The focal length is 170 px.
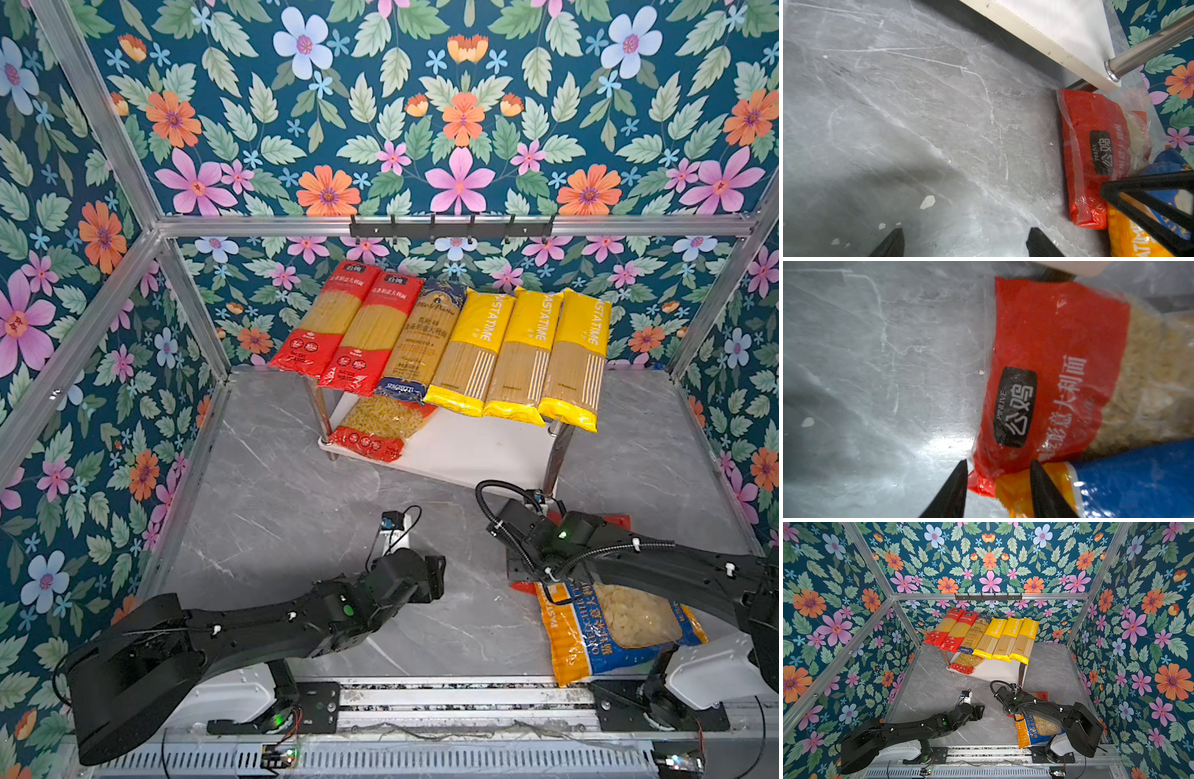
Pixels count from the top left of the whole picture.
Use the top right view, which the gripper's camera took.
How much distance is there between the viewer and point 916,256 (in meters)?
0.120

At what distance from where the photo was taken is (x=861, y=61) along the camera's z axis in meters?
0.142

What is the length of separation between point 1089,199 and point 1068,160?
47 mm

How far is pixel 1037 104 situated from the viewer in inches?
10.10

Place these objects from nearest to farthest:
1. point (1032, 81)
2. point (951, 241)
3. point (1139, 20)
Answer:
point (951, 241)
point (1032, 81)
point (1139, 20)

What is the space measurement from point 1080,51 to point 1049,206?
0.564 feet

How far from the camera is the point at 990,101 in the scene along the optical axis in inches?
8.23

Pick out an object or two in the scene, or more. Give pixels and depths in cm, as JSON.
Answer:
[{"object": "chrome leg", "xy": [1165, 37], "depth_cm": 20.6}, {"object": "grey marble tabletop", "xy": [890, 116], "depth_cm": 14.1}]

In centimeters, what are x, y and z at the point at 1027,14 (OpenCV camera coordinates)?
(3.7, -10.4, 18.1)

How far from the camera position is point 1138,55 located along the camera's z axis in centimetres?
22.5

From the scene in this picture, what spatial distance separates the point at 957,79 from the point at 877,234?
0.152 metres

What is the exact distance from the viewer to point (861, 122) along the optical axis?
0.418ft

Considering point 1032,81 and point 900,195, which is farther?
point 1032,81

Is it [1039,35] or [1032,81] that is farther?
[1032,81]

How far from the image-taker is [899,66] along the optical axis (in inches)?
6.27

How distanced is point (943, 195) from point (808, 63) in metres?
0.144

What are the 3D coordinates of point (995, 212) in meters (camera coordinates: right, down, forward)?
(0.006, 0.077, 0.168)

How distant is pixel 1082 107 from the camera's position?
239 mm
